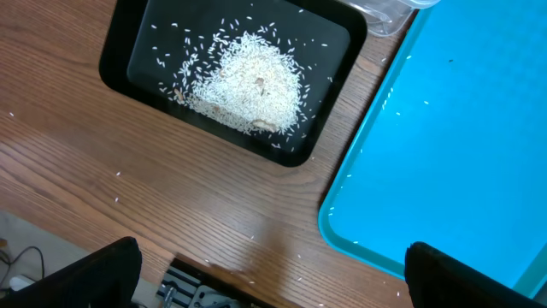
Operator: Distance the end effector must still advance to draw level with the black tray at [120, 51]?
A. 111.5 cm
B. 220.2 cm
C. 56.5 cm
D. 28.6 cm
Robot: D.
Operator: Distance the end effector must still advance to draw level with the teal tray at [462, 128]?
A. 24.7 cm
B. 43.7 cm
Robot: A.
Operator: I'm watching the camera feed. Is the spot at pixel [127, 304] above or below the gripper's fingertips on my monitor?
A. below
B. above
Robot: A.
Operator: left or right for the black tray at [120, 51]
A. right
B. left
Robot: B.
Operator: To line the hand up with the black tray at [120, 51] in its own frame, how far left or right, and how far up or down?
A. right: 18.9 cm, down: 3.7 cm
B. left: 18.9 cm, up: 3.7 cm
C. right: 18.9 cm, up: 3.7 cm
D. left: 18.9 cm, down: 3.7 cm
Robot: B.
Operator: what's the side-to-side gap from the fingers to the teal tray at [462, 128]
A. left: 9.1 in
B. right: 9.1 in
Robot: B.
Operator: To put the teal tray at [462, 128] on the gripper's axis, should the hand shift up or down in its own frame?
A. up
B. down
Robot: B.
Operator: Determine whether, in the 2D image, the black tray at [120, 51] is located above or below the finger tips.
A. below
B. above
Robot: B.
